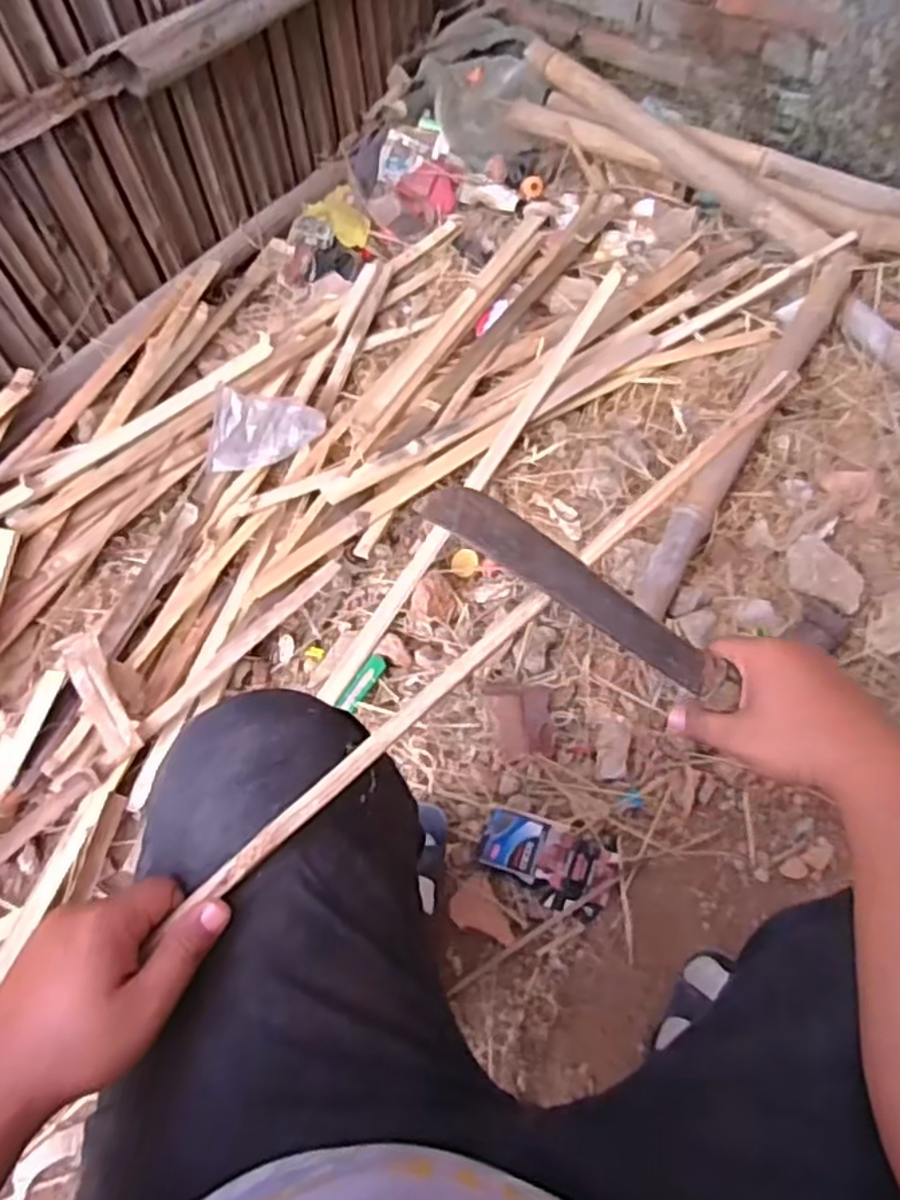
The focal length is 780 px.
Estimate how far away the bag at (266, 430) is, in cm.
105.9
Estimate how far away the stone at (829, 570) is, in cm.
95.1
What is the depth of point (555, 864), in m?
0.825
